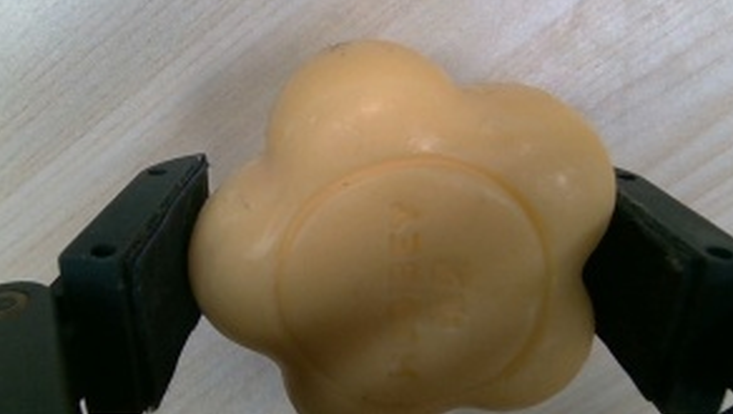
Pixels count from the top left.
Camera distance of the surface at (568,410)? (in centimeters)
13.6

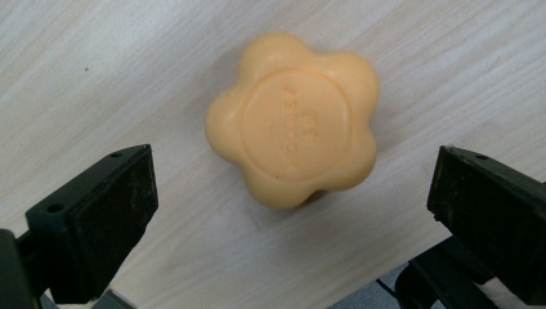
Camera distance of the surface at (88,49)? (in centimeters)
12.6

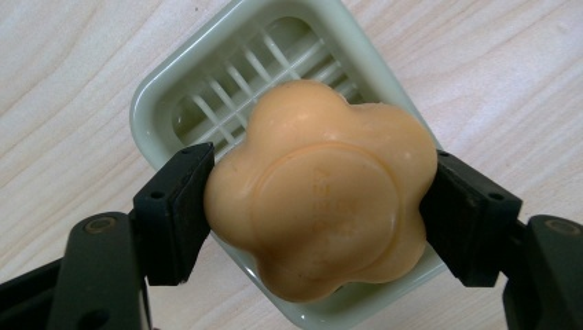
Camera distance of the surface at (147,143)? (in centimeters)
10.4

